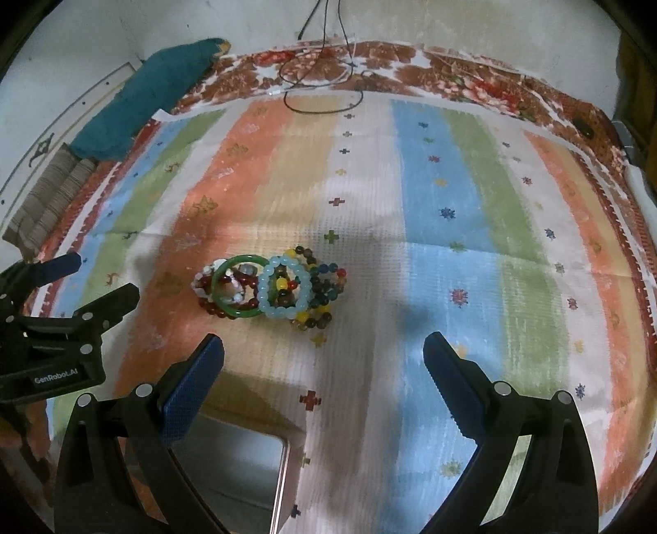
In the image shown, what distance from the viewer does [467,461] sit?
0.501 ft

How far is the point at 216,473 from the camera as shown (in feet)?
0.459

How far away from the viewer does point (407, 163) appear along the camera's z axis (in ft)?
1.114

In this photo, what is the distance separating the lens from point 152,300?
0.255 metres

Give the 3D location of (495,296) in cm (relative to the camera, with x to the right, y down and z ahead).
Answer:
(18.3, 3.0, 23.1)

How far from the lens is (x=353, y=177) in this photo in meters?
0.328

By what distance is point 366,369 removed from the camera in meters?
0.211

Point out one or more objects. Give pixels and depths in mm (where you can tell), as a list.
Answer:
- metal tin (230, 468)
- multicoloured bead bracelet (329, 284)
- red bead bracelet (214, 306)
- green bangle (237, 288)
- floral bedspread (452, 78): 492 mm
- pale blue bead bracelet (284, 292)

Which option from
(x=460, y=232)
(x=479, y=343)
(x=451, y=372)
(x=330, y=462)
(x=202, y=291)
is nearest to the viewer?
(x=451, y=372)

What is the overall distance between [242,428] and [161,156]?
553 mm

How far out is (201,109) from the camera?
52.4 cm

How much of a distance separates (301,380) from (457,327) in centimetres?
15.8

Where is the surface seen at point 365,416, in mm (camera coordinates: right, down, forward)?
(32, 127, 189)

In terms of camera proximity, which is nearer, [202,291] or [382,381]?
[382,381]

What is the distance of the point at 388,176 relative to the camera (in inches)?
12.86

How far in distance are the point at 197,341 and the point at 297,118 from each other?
417mm

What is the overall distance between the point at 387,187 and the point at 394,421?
0.895 feet

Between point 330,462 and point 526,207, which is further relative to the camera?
point 526,207
